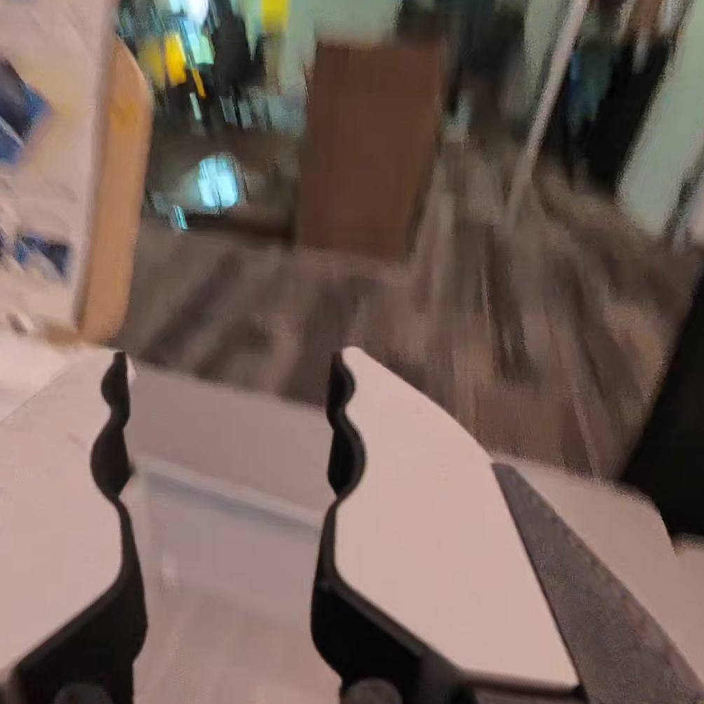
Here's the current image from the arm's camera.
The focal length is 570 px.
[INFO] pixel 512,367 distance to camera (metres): 2.318
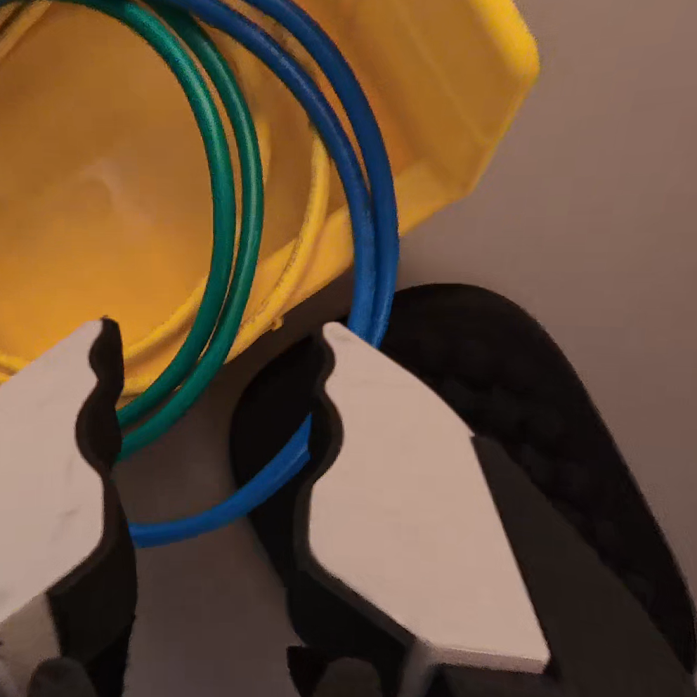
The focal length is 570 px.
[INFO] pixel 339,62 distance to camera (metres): 0.148
